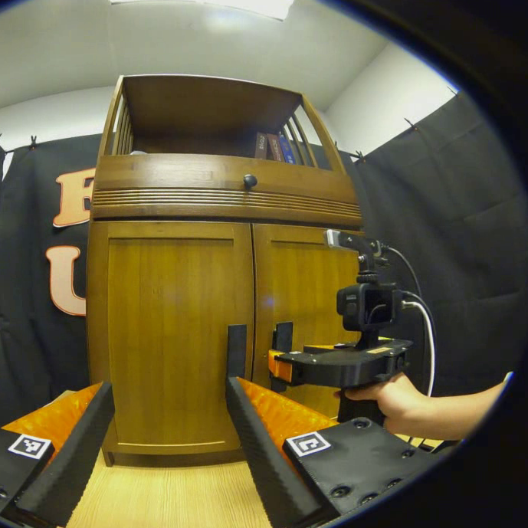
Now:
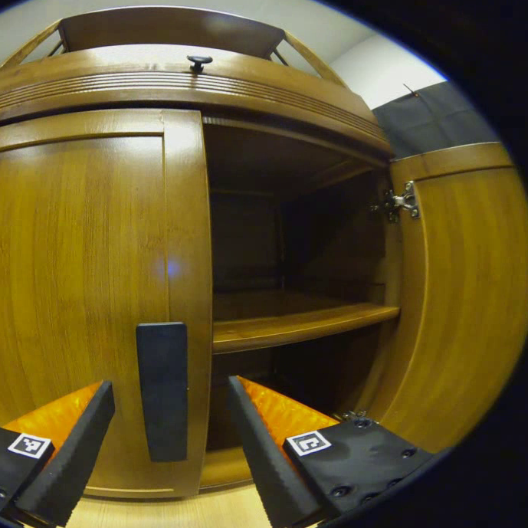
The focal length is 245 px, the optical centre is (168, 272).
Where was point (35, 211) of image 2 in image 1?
[176, 276]
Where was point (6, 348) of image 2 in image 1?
[154, 339]
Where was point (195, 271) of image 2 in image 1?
[244, 304]
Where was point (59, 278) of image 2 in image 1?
[188, 306]
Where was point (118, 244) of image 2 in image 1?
[214, 292]
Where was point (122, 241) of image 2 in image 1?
[216, 291]
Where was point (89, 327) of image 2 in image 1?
[199, 328]
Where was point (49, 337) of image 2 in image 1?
[179, 333]
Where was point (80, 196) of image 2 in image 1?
[197, 271]
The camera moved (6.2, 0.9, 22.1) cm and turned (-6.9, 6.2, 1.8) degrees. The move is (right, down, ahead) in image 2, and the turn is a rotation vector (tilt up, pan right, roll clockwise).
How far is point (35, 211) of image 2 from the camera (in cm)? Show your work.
Match in image 1: (176, 276)
Lens distortion: too large to triangulate
Depth by eye: about 14.5 cm
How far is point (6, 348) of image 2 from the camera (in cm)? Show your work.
Match in image 1: (154, 339)
Lens distortion: too large to triangulate
Depth by eye: about 14.5 cm
